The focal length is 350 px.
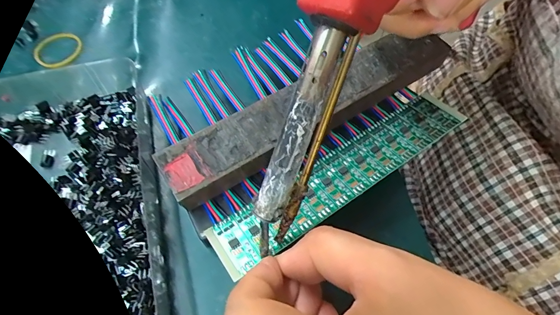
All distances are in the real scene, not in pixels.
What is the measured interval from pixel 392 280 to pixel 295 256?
1.76 inches

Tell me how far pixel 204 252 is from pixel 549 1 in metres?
0.214

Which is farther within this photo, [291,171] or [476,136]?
[476,136]

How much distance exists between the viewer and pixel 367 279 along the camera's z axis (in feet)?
0.399

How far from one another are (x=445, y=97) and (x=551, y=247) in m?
0.125

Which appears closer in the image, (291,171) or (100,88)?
(291,171)

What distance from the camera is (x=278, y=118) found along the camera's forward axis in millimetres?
193

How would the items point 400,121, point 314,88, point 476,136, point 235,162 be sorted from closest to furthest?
point 314,88 → point 235,162 → point 400,121 → point 476,136

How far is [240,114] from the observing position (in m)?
0.194

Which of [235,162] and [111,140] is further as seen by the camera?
[111,140]

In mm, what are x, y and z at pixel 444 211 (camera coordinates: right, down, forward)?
(119, 39, 251)

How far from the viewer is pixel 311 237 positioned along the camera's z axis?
14.9 centimetres

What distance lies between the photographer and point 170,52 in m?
0.263

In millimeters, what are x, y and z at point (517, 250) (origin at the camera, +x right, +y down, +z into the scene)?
(145, 57, 212)

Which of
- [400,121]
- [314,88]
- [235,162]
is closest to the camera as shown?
[314,88]

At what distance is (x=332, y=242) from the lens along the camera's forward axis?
5.56 inches

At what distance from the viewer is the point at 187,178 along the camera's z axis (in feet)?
0.574

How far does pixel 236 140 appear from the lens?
186 millimetres

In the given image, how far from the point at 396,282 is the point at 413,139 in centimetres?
11.1

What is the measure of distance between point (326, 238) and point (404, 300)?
1.66 inches

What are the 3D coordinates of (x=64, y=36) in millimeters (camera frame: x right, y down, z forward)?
(-167, -94, 270)

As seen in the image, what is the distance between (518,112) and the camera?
23.3 centimetres

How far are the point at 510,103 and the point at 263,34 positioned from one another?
7.35 inches
